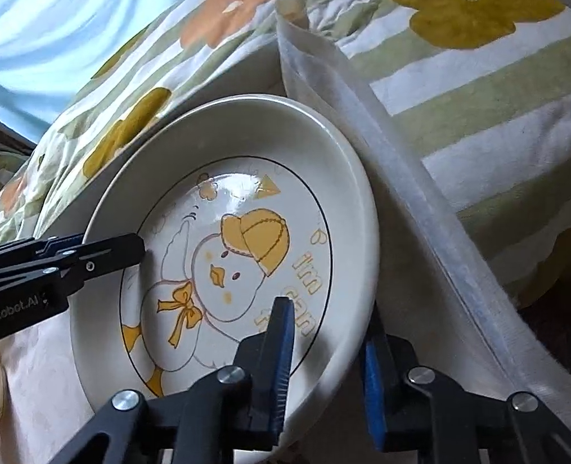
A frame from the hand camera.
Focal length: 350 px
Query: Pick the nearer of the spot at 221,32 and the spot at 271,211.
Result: the spot at 271,211
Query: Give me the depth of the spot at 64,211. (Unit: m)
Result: approx. 0.216 metres
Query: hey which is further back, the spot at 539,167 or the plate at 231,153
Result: the spot at 539,167
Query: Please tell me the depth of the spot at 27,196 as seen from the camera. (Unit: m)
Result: approx. 0.830 metres
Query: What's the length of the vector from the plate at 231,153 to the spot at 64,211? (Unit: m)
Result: approx. 0.140 metres
